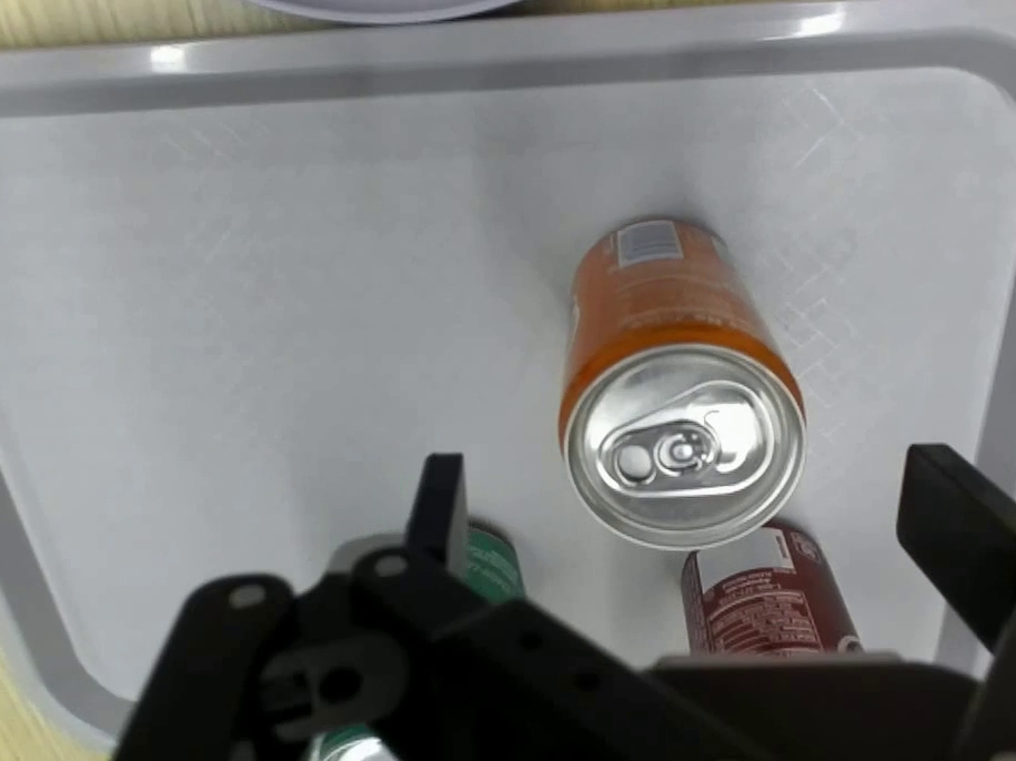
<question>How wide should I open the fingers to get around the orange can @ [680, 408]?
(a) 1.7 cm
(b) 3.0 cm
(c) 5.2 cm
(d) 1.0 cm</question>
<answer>c</answer>
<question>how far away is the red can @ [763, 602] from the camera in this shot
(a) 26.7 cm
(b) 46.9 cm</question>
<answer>a</answer>
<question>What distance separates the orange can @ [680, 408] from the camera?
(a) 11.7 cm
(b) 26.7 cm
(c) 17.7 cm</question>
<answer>c</answer>
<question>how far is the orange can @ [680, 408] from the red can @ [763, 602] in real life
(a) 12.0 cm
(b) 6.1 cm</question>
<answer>a</answer>
